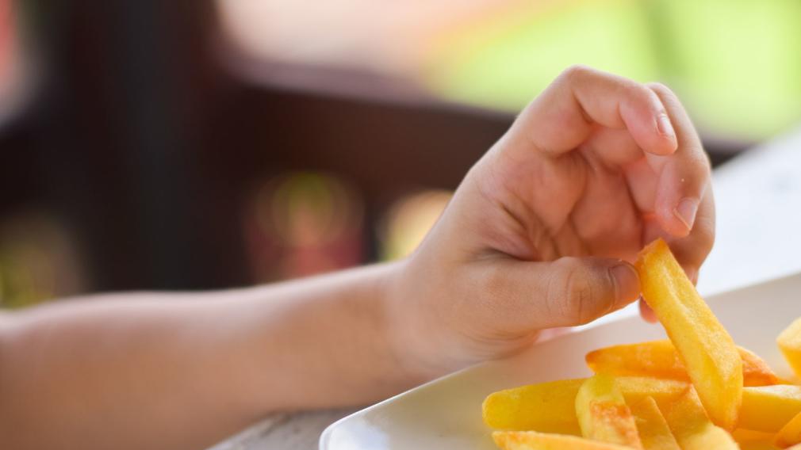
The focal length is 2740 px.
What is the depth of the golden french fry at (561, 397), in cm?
55.8
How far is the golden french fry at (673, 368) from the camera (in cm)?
57.1
